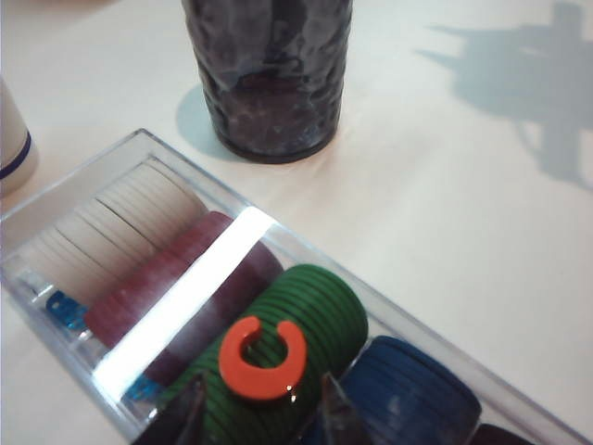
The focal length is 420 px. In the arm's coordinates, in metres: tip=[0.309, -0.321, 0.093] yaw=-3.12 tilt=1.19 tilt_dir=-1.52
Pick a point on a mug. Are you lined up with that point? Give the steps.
Mug: pixel (268, 74)
Where the gripper would land, going straight down: (271, 413)
Offset right in the picture ≈ -0.008 m
Offset up in the picture ≈ 0.131 m
Picture right, in the arm's axes = (cos(yaw), sin(yaw)) = (cos(-3.12), sin(-3.12)) = (-1.000, -0.022)
Picture up, in the arm's axes = (-sin(yaw), cos(yaw)) = (0.022, -1.000)
Move = offset right × picture right + offset up × picture up = -0.008 × (-1.000, -0.022) + 0.131 × (0.022, -1.000) = (0.011, -0.131) m
Target = tip + move = (0.309, -0.321) + (0.011, -0.131) = (0.320, -0.452) m
Distance to move = √(0.011² + (-0.131)²) = 0.131 m
Lined up (within 0.02 m)? 0.131 ≥ 0.02, so no
